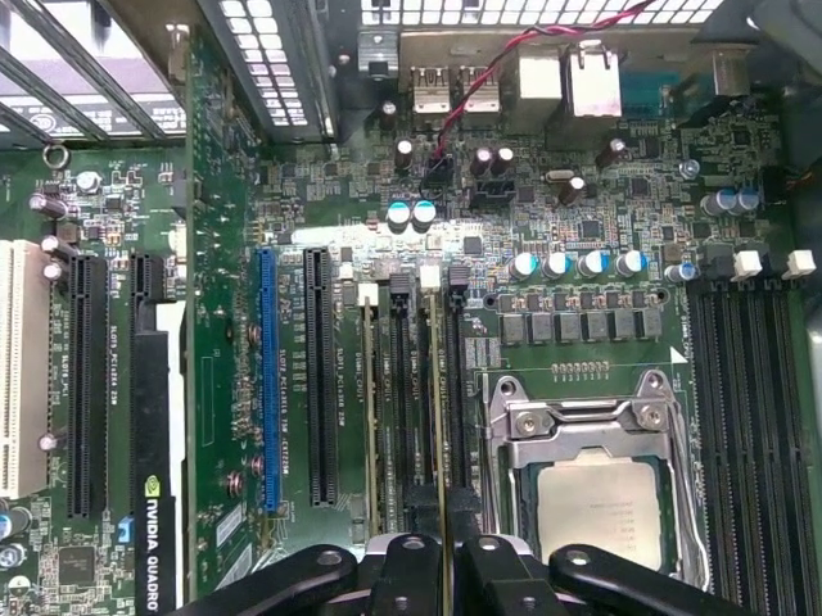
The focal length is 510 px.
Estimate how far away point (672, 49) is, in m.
0.175
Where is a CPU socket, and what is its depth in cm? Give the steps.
Pixel: (597, 493)
Edges: (483, 485), (690, 478)
Apparent size = sqrt((690 - 483)**2 + (485 - 478)**2) = 207 px
True size ~ 7.6 cm
Distance = focal length * true size / apparent size = 510 * 7.6 / 207 = 18.7 cm
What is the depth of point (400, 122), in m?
0.192
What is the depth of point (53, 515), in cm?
17.6
